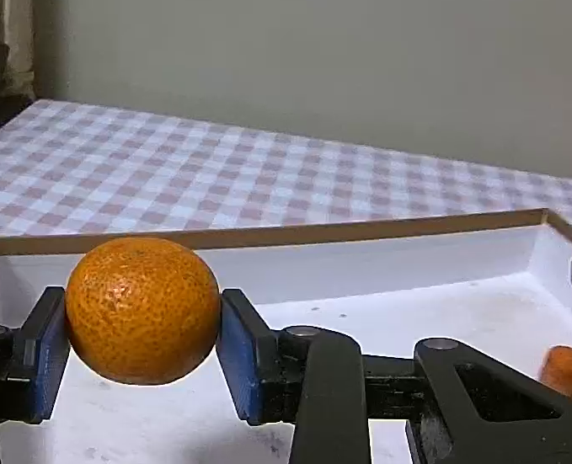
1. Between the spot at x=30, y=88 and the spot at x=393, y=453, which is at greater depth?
Comparing the spot at x=30, y=88 with the spot at x=393, y=453, the object at greater depth is the spot at x=30, y=88.
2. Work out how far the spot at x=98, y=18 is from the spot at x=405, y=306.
The estimated distance from the spot at x=405, y=306 to the spot at x=98, y=18 is 0.447 m.
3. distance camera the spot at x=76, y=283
The spot at x=76, y=283 is at a depth of 0.137 m.
